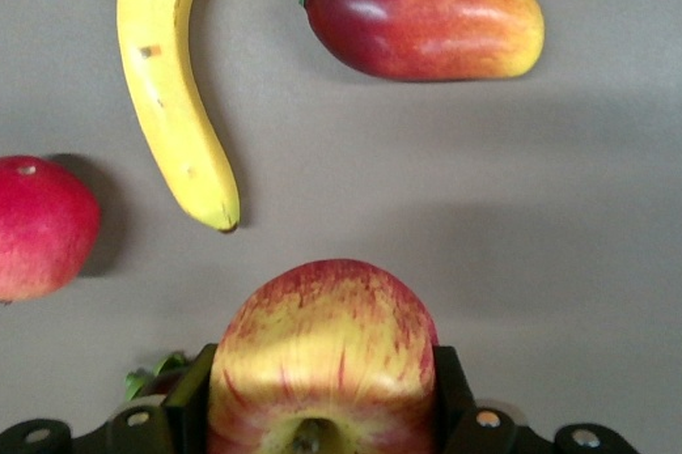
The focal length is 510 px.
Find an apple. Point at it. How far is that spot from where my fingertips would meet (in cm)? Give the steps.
Where the fingertips would meet: at (328, 384), depth ≈ 16.4 cm
Apple: at (322, 406), depth ≈ 11.6 cm
Forward = object depth - fingertip depth = 11.6 - 16.4 = -4.8 cm
Right of the fingertips ≈ 0.2 cm
Down from the fingertips ≈ -1.3 cm
Straight-line distance = √(forward² + right² + down²) = √((-4.8)² + 0.2² + (-1.3)²) = 5.0 cm
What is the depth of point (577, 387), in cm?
32.9
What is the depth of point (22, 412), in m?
0.349
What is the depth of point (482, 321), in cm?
32.2
